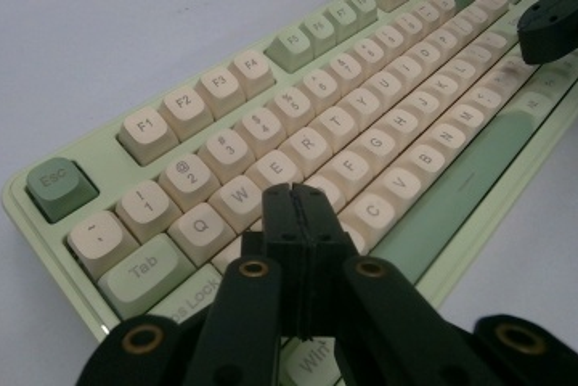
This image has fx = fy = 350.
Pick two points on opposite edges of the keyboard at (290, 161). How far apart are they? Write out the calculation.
Actual size ≈ 25.0 cm
Endpoints: (1, 191), (559, 135)
Size in pixels = √((559 - 1)² + (191 - 135)²) = 561 px
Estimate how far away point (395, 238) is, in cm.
12.9
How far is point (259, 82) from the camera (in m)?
0.160
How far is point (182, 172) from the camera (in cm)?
13.0
